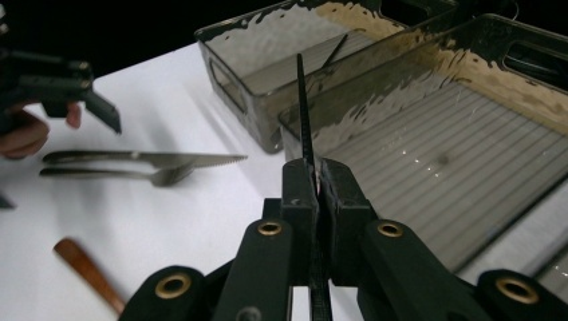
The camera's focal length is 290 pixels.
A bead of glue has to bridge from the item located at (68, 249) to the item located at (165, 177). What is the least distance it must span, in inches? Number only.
2.7
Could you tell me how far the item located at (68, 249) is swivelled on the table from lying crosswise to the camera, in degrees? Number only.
34
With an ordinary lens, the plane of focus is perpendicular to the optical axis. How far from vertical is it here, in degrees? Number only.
49
